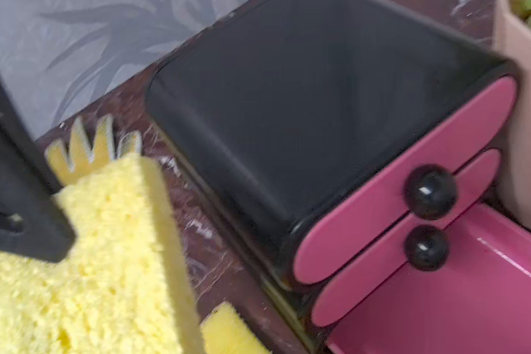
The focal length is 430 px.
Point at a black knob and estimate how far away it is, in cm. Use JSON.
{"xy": [432, 191], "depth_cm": 24.1}
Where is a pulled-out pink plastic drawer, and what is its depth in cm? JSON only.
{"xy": [483, 346], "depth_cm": 33.3}
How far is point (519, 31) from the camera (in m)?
0.267
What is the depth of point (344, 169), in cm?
23.0
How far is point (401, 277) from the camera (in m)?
0.375
